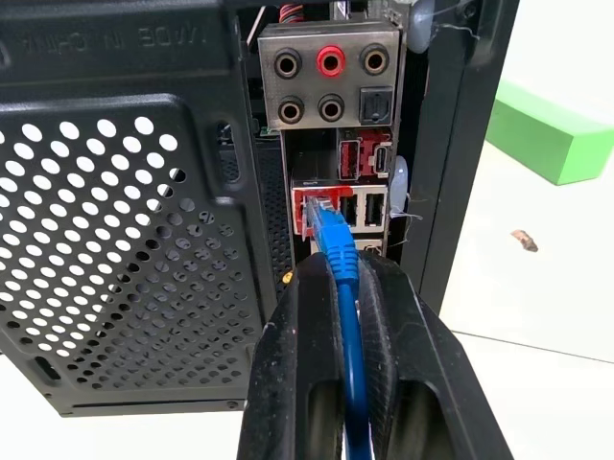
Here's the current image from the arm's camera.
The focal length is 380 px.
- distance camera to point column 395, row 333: 64 millimeters
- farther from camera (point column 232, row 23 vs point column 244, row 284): point column 244, row 284
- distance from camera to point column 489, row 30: 89 millimeters
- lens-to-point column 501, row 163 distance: 389 millimeters
